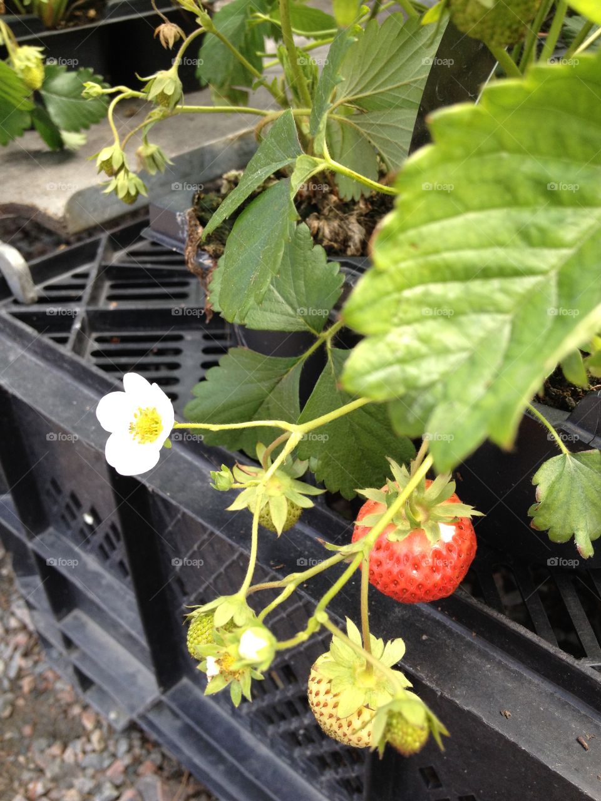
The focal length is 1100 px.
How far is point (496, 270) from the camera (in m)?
0.222
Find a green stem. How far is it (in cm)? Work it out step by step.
Pixel: (359, 555)
Edges: (282, 649), (431, 455)
Size in pixels = √((431 − 282)² + (649 − 455)²) = 245 px
Real size ≈ 6.0 cm
Distance = focal length × real size ÷ size in pixels = 1100 × 6.0 ÷ 245 = 26.9 cm
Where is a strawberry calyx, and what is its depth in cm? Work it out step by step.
Pixel: (417, 505)
Edges: (358, 492), (480, 512)
Size in pixels = √((480 − 358)² + (512 − 492)²) = 124 px
Real size ≈ 3.5 cm
Distance = focal length × real size ÷ size in pixels = 1100 × 3.5 ÷ 124 = 31.0 cm
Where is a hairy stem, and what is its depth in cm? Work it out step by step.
Pixel: (252, 545)
Edges: (245, 596), (260, 489)
Size in pixels = √((260 − 245)² + (596 − 489)²) = 108 px
Real size ≈ 2.8 cm
Distance = focal length × real size ÷ size in pixels = 1100 × 2.8 ÷ 108 = 28.5 cm
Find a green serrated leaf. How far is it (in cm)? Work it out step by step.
Pixel: (386, 84)
Edges: (362, 171), (402, 15)
Size in pixels = √((402 − 362)² + (171 − 15)²) = 161 px
Real size ≈ 5.3 cm
Distance = focal length × real size ÷ size in pixels = 1100 × 5.3 ÷ 161 = 36.2 cm
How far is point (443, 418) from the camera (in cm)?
21.3
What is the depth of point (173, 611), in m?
0.480
